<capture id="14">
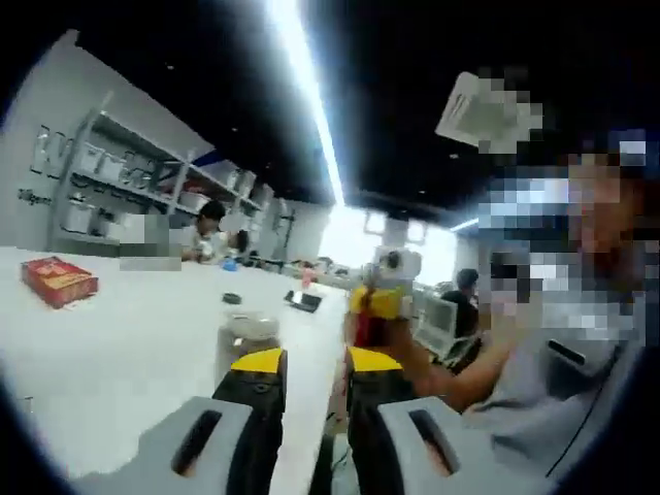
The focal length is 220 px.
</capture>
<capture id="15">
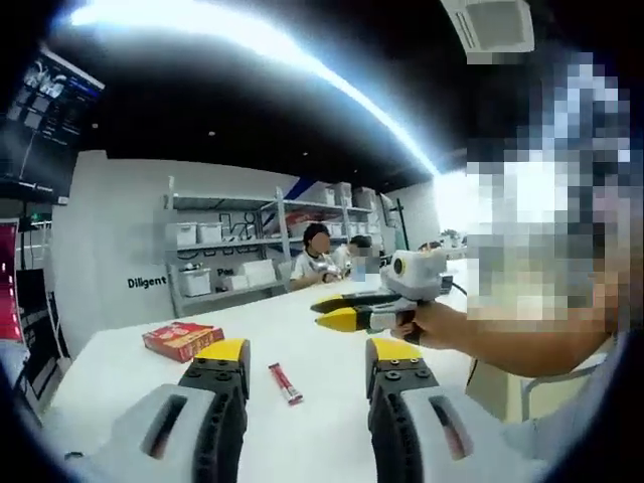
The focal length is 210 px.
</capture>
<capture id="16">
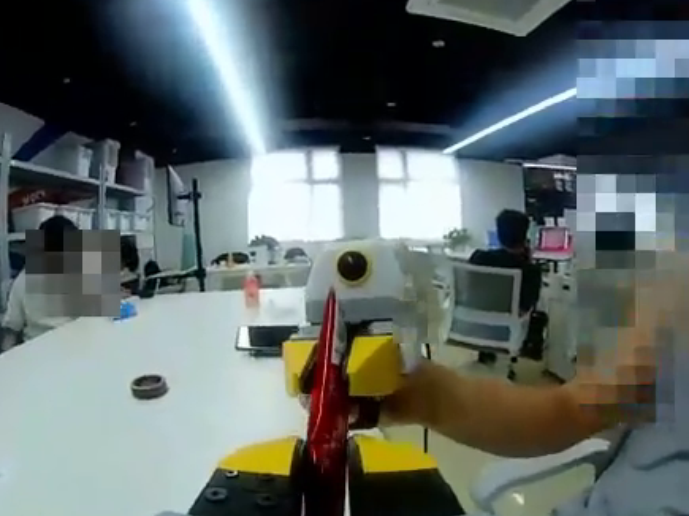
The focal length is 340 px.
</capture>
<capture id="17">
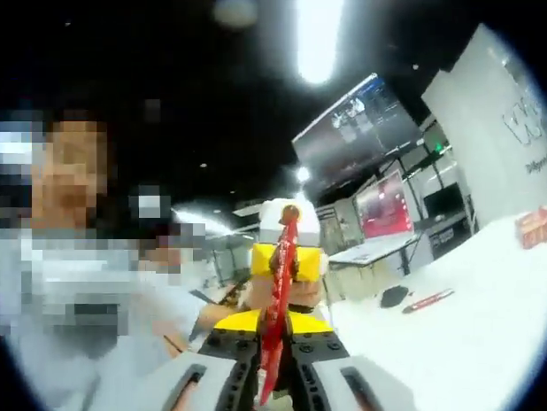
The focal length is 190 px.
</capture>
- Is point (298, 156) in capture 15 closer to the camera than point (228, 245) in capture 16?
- Yes
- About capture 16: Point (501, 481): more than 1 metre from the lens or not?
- No
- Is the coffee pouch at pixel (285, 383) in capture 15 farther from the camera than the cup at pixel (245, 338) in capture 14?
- Yes
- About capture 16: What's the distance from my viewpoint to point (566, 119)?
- 3.6 metres
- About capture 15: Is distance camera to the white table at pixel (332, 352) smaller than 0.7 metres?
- Yes
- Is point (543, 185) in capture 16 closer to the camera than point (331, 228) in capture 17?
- Yes
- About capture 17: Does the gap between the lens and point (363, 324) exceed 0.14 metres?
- Yes
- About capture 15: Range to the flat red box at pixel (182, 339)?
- 0.5 metres
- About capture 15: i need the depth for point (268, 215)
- 3.4 metres
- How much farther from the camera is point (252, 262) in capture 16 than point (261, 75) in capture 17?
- 1.8 metres
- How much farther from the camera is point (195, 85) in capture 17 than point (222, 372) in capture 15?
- 1.5 metres
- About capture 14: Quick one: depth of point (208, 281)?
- 1.0 metres
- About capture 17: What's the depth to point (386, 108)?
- 0.6 metres
